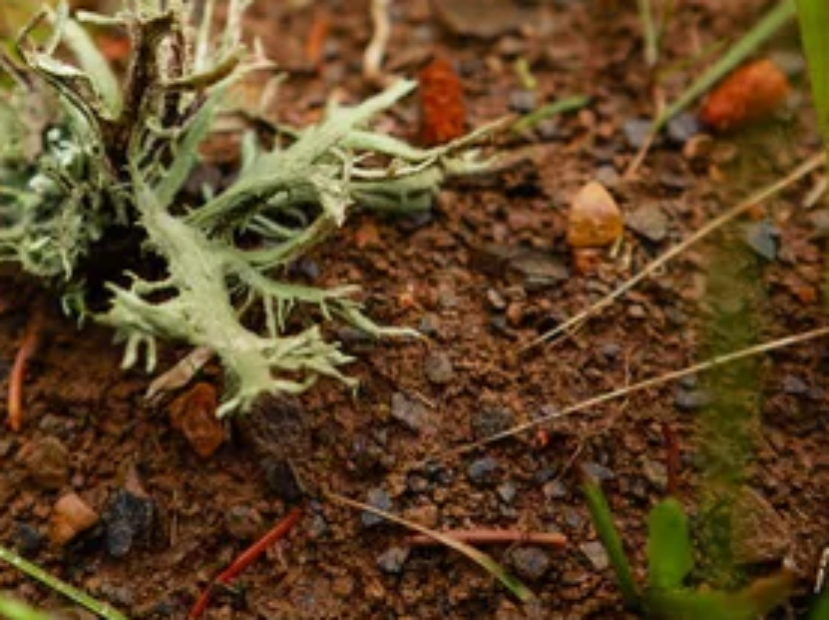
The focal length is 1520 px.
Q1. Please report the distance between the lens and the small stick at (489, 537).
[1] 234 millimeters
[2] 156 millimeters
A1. 2

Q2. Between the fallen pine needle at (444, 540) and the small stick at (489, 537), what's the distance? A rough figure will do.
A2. 5 millimeters.

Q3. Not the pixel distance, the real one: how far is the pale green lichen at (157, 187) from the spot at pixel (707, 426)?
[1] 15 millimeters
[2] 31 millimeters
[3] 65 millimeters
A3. 3

